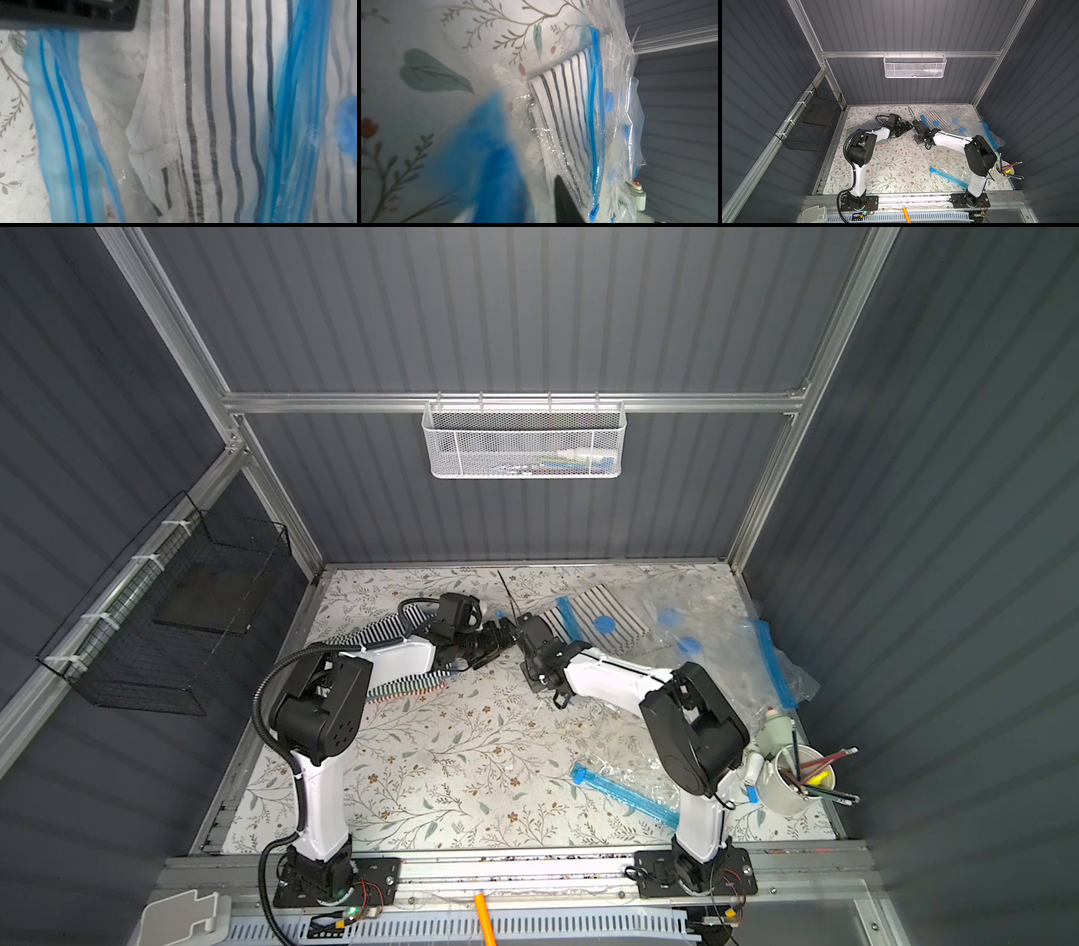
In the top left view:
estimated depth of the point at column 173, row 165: 13 centimeters
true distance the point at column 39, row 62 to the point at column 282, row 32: 15 centimeters
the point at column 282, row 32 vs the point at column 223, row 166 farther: the point at column 282, row 32
